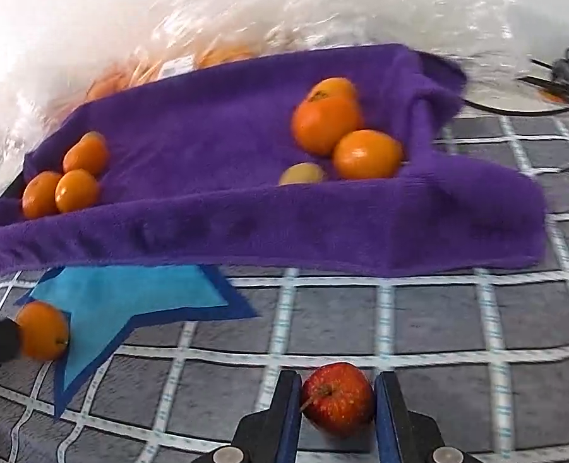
[request] Point to the checked cover.
[reply] 520,392
[request] the depth at the spot at 241,372? Tell me briefly.
[reply] That's 5.8 in.
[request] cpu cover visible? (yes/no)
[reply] no
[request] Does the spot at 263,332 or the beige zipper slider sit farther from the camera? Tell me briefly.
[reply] I can't see the beige zipper slider here.
[request] The red apple at 338,400 and the spot at 189,42: distance? Tell me briefly.
[reply] Close to 17.2 in.
